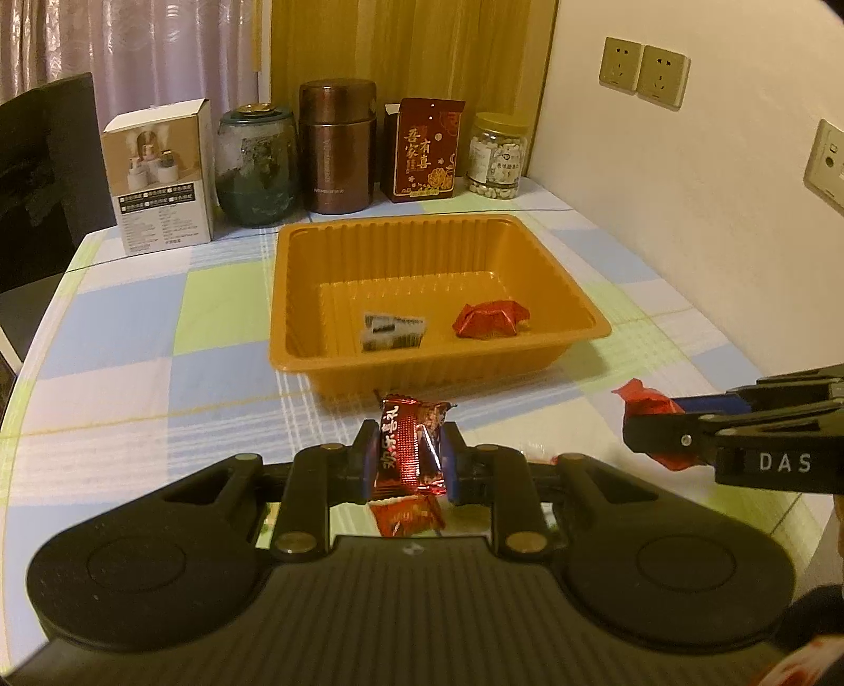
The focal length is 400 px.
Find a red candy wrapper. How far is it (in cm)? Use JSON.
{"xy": [496, 317], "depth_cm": 35.8}
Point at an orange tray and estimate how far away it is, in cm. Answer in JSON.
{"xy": [429, 265], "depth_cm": 44.6}
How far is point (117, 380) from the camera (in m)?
0.291
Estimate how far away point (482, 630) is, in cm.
4.1
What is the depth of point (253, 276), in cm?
42.9
